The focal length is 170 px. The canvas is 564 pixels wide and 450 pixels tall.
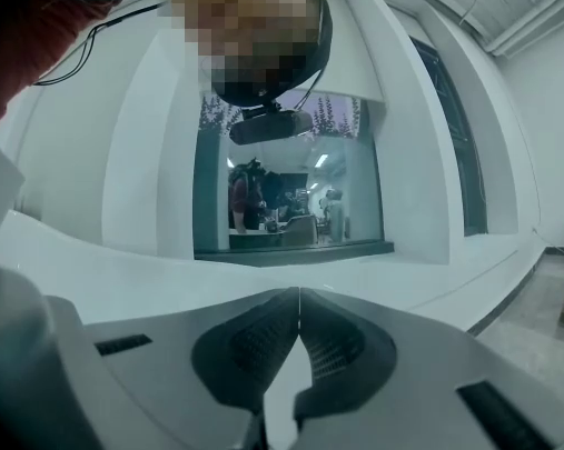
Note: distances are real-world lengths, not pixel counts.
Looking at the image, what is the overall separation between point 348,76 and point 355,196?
2.064ft

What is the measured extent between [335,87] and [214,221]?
2.734ft

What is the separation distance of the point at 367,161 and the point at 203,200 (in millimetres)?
885

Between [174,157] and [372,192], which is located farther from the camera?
[372,192]

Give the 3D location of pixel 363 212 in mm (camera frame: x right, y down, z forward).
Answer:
(454, -62, 868)

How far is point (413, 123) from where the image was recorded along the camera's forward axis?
0.441m

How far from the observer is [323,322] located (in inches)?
3.41

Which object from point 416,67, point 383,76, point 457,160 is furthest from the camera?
point 457,160

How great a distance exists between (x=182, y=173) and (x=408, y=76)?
91.0cm

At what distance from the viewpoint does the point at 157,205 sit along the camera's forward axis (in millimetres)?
370

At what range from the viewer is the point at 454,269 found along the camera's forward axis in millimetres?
367

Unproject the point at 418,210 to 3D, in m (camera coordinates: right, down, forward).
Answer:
(0.499, -0.041, 0.494)

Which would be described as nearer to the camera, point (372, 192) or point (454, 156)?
point (454, 156)

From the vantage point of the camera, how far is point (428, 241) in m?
0.457

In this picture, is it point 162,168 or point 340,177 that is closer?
point 162,168

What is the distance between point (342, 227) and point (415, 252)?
0.452 m

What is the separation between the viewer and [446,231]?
0.378m

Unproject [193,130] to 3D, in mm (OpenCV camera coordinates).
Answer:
(-328, -326, 516)

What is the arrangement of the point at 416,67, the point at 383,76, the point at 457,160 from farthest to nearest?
the point at 457,160, the point at 383,76, the point at 416,67

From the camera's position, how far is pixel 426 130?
15.43 inches

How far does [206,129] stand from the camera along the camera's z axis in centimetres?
79.4

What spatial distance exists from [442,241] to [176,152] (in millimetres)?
869

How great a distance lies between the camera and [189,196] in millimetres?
550
